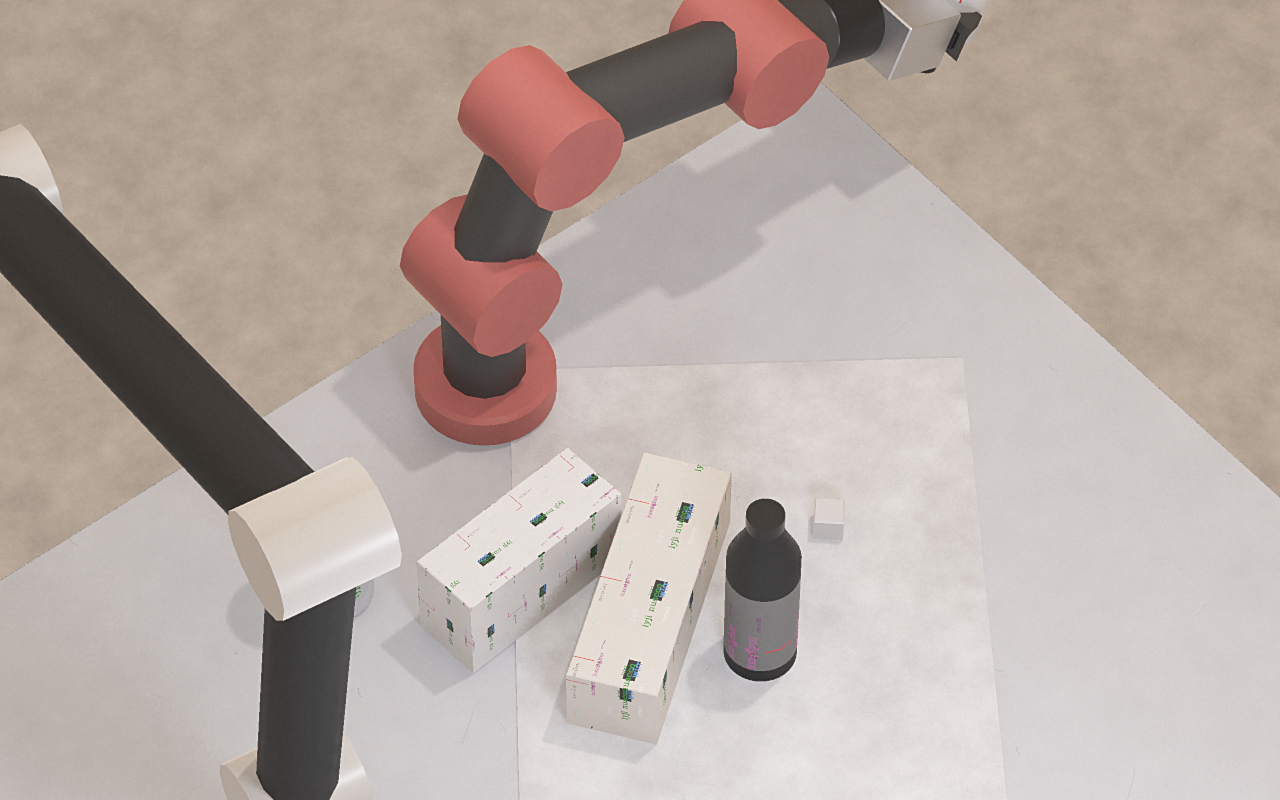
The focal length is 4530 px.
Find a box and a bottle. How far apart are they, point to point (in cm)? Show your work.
Box: at (648, 598), depth ≈ 350.0 cm
Bottle: at (762, 595), depth ≈ 344.2 cm
Gap in the image plane ≈ 8.7 cm
Depth gap = 350.0 − 344.2 = 5.8 cm
Distance = √(gap in the image plane² + depth gap²) = √(8.7² + 5.8²) = 10.5 cm
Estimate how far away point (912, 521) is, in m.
3.63
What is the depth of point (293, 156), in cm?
507.2
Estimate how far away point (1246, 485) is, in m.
3.65
